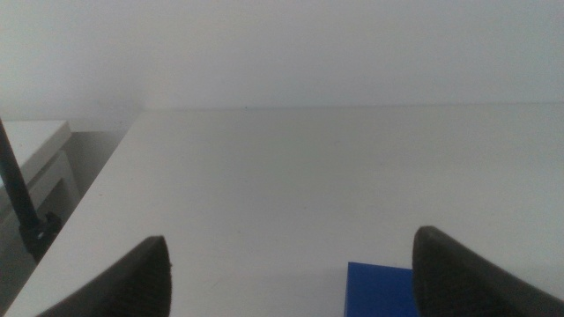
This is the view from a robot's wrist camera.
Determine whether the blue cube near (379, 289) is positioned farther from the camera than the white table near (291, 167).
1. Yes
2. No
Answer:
2
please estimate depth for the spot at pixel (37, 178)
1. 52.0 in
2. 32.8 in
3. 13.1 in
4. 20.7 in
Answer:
4
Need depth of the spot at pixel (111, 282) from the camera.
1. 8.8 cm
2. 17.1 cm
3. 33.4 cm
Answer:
1
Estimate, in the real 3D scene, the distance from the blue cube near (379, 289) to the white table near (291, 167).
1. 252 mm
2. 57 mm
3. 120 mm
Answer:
1
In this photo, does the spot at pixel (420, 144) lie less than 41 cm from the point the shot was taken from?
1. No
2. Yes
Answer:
1
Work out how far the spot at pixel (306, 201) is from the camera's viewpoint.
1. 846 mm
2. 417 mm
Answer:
2
